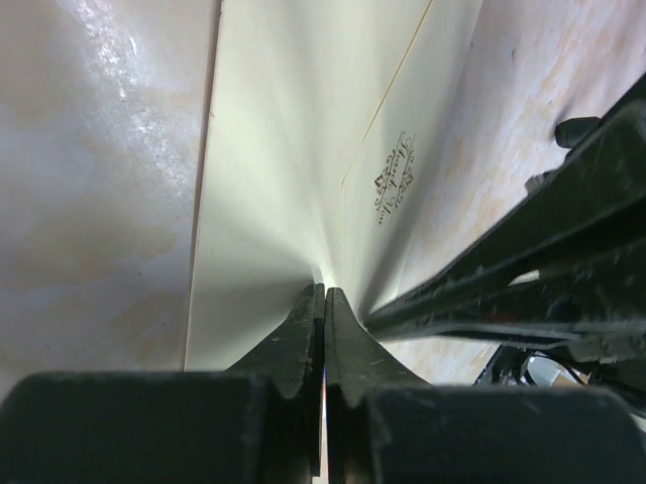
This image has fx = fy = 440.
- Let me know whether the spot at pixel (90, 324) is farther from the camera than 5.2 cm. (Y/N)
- Y
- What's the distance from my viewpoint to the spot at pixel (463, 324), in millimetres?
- 148 mm
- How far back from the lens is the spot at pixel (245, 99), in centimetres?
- 10.2 cm
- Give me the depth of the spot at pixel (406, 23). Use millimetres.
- 135 mm
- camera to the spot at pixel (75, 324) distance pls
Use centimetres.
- 9.2 cm
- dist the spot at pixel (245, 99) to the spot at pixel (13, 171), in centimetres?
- 5.0 cm
